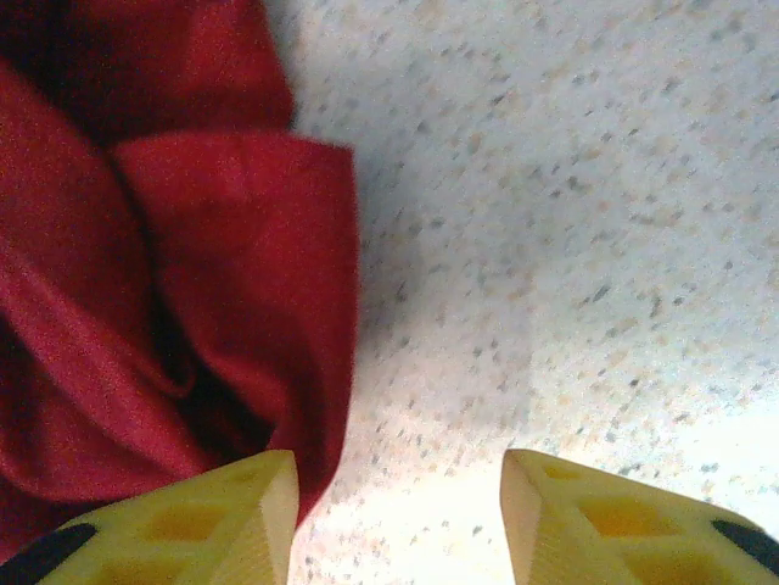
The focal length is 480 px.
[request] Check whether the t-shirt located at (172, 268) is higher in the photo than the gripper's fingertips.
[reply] Yes.
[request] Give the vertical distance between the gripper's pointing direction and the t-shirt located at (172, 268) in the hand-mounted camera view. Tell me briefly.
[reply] A correction of 2.2 cm up.
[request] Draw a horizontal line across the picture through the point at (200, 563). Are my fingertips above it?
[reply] Yes.
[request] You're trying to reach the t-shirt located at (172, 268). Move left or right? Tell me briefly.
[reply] Looks like left.
